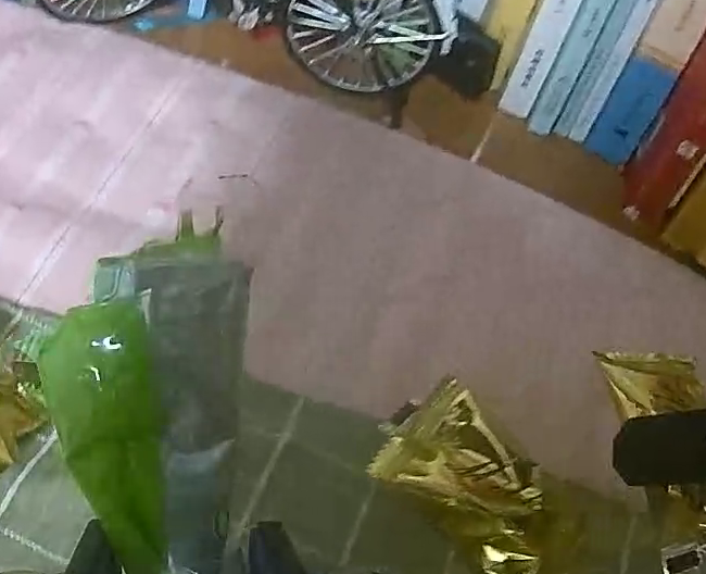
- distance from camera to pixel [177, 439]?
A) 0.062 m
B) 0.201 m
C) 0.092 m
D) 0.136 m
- D) 0.136 m
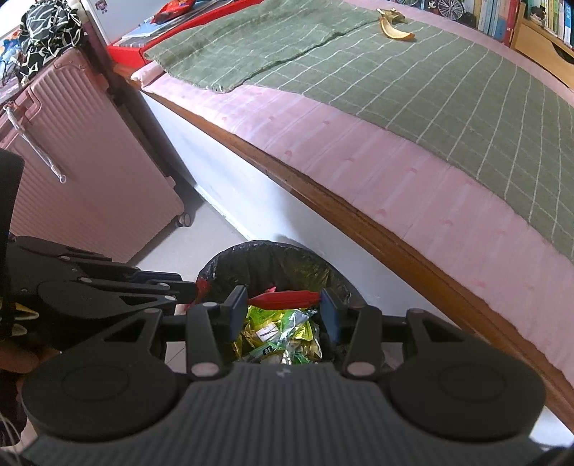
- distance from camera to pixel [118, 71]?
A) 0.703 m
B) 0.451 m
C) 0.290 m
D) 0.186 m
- B) 0.451 m
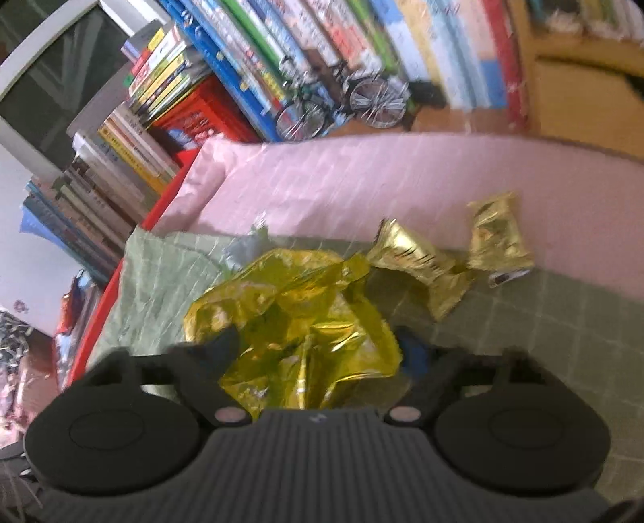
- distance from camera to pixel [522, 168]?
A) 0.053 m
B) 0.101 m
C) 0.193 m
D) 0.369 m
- C) 0.193 m
